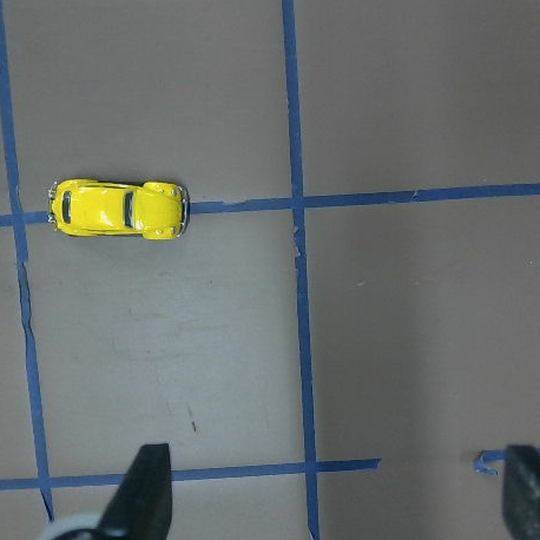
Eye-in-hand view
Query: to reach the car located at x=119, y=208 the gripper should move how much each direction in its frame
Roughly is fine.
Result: 15 centimetres to the left, then 7 centimetres up, then 29 centimetres forward.
